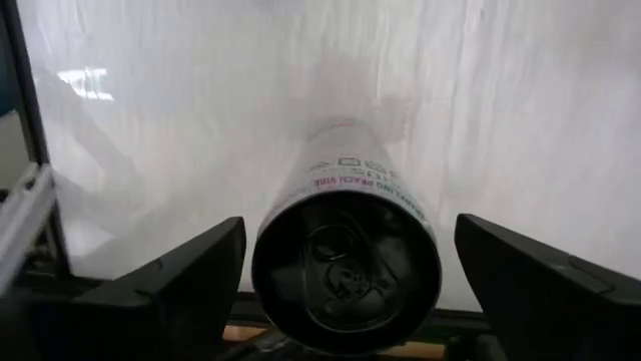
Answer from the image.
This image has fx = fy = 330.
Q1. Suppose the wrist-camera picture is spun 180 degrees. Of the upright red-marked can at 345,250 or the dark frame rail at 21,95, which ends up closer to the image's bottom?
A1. The dark frame rail.

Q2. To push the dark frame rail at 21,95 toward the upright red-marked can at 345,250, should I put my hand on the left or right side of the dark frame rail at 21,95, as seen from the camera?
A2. Left.

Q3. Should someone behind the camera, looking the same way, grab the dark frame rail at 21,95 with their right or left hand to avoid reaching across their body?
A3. Left.

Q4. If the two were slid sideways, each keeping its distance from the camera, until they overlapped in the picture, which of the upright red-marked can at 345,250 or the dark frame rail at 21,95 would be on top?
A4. The upright red-marked can.

